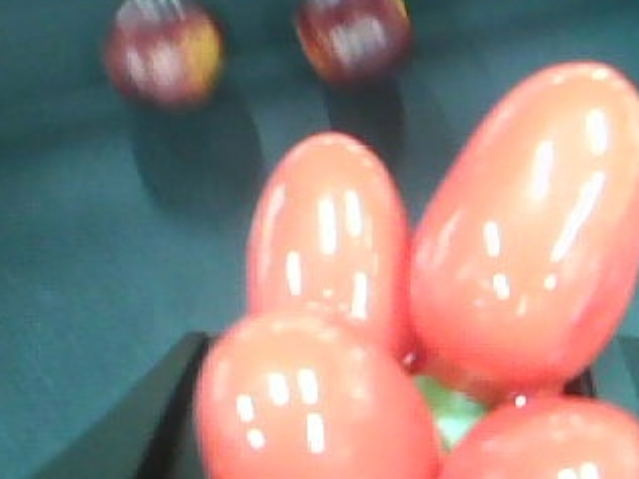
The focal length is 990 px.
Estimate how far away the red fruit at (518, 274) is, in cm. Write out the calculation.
True size ≈ 3.8 cm
Edges: (461, 389), (618, 74)
Size in the image = sqrt((618 - 461)^2 + (389 - 74)^2) = 352 px
Depth = focal length * true size / size in the image = 990 * 3.8 / 352 = 10.7 cm
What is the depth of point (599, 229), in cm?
10.2
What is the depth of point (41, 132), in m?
0.579
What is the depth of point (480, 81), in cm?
59.6
